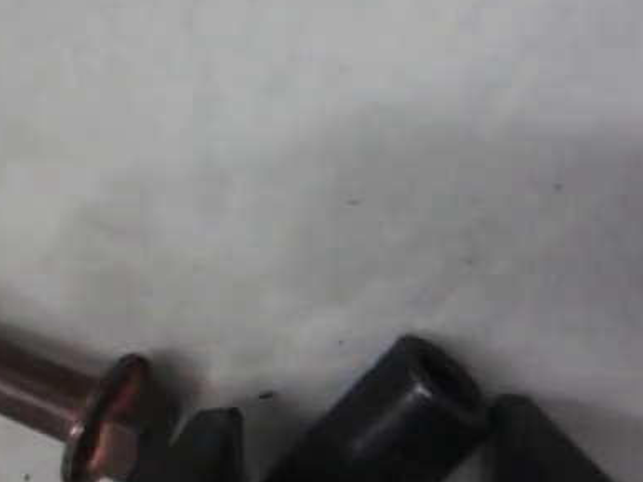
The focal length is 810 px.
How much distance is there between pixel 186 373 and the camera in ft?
0.413

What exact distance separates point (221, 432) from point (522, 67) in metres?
0.062

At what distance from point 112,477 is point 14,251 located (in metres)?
0.036

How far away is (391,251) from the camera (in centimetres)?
11.6

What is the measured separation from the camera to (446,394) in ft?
0.362

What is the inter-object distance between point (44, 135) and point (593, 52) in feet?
0.258

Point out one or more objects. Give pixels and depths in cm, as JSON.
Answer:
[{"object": "black sleeve", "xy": [368, 459], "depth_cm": 11.1}]

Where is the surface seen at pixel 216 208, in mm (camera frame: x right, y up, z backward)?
(-15, 5, -120)

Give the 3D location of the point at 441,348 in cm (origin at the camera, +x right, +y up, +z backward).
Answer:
(1.8, -1.6, -12.0)

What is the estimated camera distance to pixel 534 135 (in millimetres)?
111

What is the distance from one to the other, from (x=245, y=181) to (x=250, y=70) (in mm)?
16

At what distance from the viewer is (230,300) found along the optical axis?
122 mm

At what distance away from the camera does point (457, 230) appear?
0.114m

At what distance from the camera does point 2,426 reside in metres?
0.131

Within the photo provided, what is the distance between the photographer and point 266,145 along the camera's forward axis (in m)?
0.117
